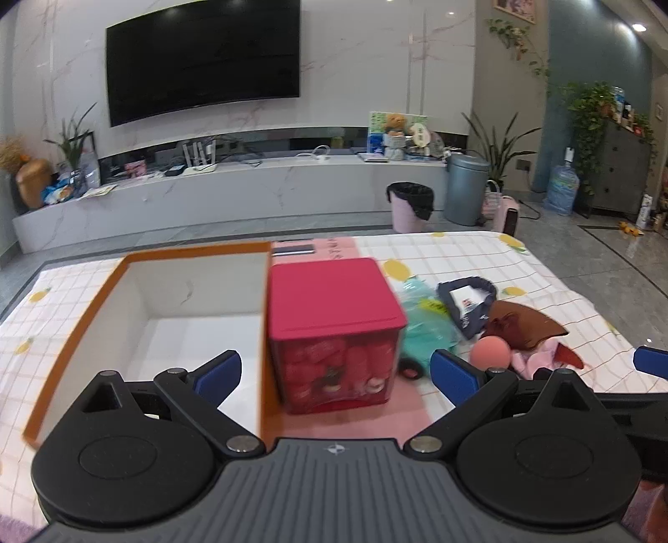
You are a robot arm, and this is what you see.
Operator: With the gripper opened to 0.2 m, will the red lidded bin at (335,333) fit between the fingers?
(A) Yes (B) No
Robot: A
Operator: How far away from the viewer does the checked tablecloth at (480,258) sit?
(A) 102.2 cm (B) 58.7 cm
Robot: B
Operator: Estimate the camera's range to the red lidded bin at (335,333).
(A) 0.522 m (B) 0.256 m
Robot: B
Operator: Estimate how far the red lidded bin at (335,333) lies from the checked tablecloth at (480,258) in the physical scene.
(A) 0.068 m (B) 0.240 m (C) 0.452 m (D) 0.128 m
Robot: C
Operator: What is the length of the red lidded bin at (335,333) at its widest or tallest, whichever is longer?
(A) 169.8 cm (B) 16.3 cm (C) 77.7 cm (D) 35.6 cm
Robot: B
